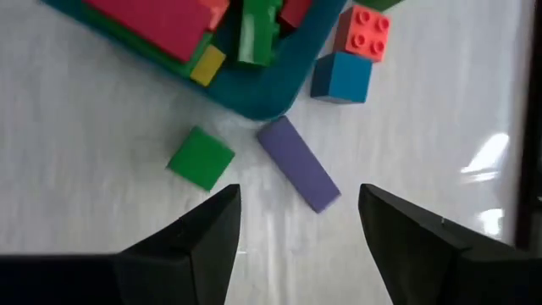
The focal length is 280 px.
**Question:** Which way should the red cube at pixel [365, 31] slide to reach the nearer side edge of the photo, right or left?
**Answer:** right

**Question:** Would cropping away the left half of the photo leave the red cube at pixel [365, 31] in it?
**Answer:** yes

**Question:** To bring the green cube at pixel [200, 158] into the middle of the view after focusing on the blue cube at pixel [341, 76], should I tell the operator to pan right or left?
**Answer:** left

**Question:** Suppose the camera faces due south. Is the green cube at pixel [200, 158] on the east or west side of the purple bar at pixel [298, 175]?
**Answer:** east

